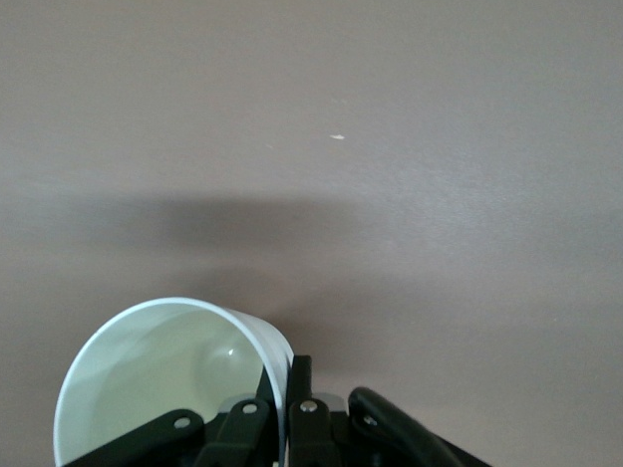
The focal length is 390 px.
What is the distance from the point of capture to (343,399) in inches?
8.23

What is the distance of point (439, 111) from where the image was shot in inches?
8.47

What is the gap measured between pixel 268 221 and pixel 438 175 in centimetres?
10.0

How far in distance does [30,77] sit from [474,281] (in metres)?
0.28

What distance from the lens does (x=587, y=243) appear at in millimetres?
215

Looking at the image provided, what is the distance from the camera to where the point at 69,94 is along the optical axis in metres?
0.22

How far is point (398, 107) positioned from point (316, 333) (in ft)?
0.45

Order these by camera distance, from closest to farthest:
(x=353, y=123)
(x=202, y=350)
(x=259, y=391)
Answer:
(x=259, y=391) < (x=202, y=350) < (x=353, y=123)

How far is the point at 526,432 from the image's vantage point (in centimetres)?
22.3

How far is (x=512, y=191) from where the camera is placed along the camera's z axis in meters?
0.22

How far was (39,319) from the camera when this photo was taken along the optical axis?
0.23 metres

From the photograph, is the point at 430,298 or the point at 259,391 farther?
the point at 430,298

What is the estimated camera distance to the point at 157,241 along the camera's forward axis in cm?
22.6

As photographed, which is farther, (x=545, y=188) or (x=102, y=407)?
(x=545, y=188)

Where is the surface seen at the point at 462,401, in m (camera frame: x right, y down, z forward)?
(0.088, 0.099, 0.224)

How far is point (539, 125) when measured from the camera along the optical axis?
0.21 meters

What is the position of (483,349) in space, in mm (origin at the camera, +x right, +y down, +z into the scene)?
(100, 67, 221)

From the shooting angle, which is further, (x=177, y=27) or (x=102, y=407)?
(x=177, y=27)

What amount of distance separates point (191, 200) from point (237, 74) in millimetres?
77

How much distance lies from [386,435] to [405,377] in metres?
0.13

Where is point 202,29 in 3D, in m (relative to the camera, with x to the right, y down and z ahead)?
(-0.062, -0.116, 0.218)

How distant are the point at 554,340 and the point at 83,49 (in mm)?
320

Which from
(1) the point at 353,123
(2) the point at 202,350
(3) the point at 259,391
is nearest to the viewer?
(3) the point at 259,391
